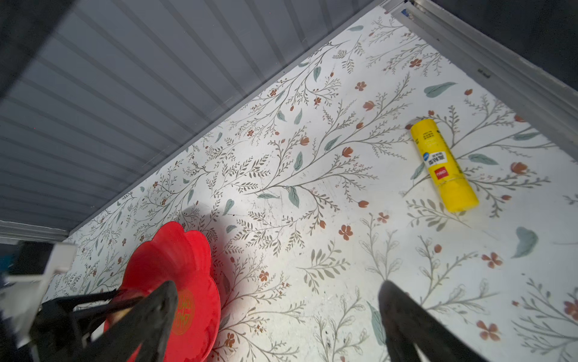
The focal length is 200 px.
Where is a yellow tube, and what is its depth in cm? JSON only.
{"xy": [444, 164], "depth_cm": 20.3}
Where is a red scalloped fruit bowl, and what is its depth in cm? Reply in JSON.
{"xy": [168, 259], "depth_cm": 37.1}
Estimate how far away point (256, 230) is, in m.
0.319
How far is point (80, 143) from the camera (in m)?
0.481
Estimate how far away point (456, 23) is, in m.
0.315
